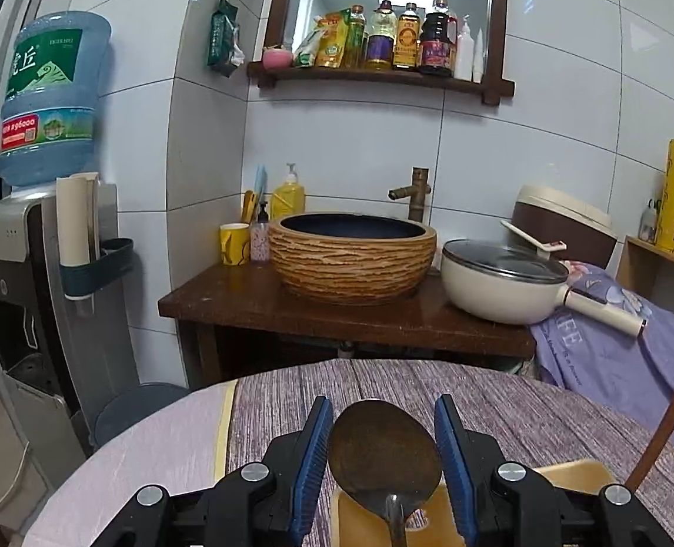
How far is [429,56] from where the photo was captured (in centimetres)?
80.1

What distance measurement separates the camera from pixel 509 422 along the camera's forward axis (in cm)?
38.4

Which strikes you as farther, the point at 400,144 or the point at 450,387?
the point at 400,144

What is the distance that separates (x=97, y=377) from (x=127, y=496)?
1.947 ft

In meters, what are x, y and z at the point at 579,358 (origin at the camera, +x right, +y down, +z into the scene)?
(0.471, 0.158, 0.574)

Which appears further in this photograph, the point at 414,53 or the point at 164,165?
the point at 414,53

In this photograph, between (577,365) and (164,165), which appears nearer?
(577,365)

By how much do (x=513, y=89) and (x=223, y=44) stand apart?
78.4cm

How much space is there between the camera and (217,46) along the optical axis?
71.3 centimetres

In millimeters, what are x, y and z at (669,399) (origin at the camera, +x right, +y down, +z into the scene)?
(618, 221, 427)

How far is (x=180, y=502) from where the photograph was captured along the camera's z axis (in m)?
0.07

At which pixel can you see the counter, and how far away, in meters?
(591, 434), 0.341 meters

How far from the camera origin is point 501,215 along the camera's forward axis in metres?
1.00

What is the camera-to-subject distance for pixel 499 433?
0.36 m

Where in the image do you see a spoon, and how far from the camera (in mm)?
[384,460], 99 mm

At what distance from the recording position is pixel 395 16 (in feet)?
2.72

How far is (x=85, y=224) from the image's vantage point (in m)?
0.55

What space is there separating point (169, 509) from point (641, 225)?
1351 mm

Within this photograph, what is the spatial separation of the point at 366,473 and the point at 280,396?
34.3cm
